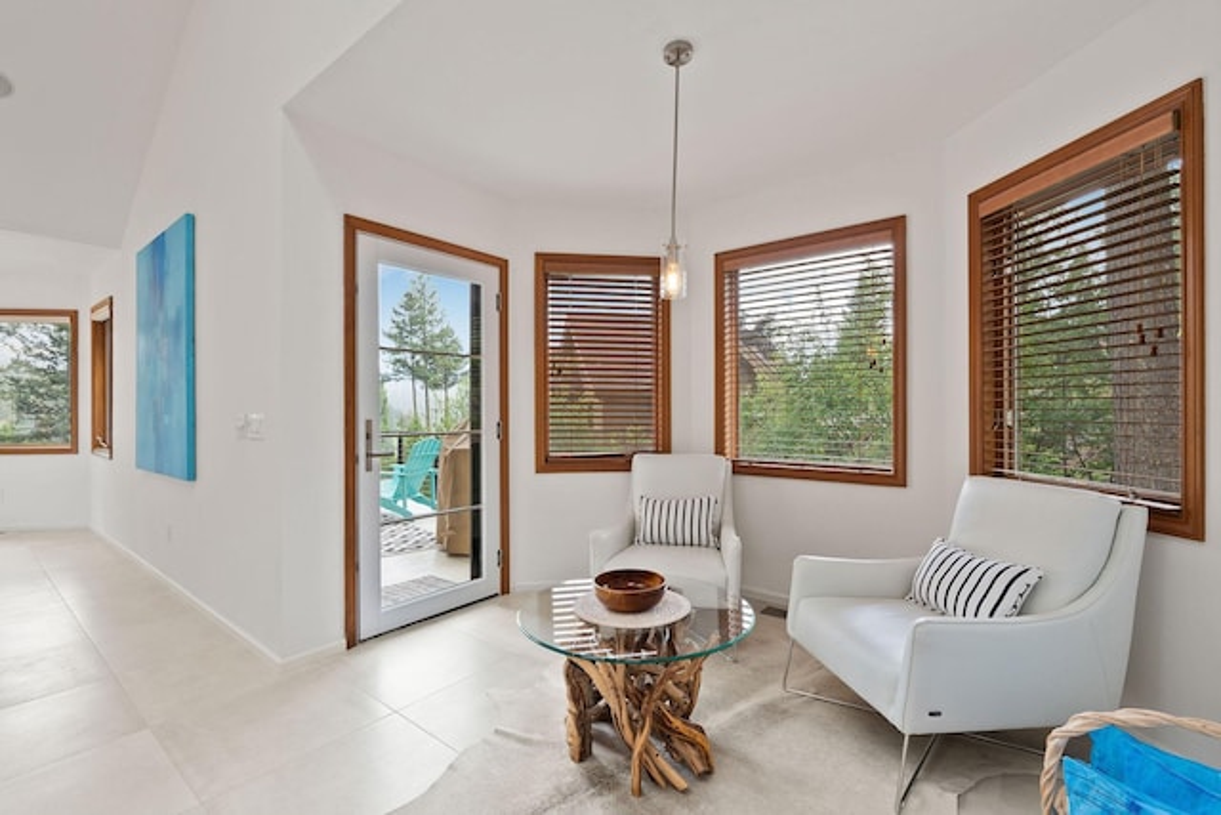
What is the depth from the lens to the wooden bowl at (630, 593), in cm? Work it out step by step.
Edges: (594, 589), (666, 589)
True size across the view ≈ 23.3 cm
Size in the image = 666 − 594 = 72 px
Focal length ≈ 600 px
Depth = focal length × true size / size in the image = 600 × 23.3 / 72 = 194.2 cm
